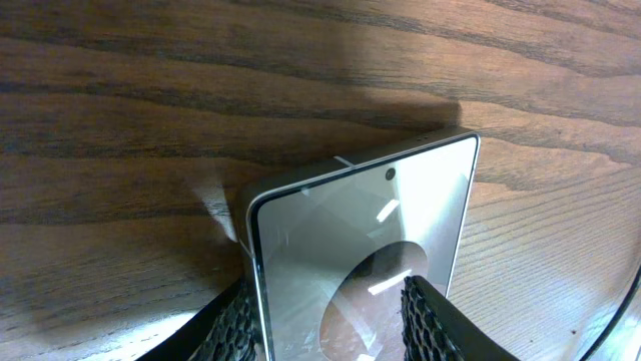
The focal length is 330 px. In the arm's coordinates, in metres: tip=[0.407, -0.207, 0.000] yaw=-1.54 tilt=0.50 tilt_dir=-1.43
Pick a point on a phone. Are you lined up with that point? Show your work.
Phone: at (351, 222)
Where the gripper would land: (320, 296)
Offset right in the image ≈ 0.005 m
Offset up in the image ≈ 0.027 m
Image right, in the arm's axes = (cos(yaw), sin(yaw)) = (cos(-1.54), sin(-1.54)) = (0.031, -1.000)
Image up, in the arm's axes = (-sin(yaw), cos(yaw)) = (1.000, 0.031)
Move = offset right × image right + offset up × image up = 0.005 × (0.031, -1.000) + 0.027 × (1.000, 0.031) = (0.027, -0.004) m
New position = tip + move = (0.407, -0.207) + (0.027, -0.004) = (0.434, -0.211) m
Length of the move = √(0.027² + (-0.004)²) = 0.027 m
Lined up (within 0.02 m)? 0.027 ≥ 0.02, so no
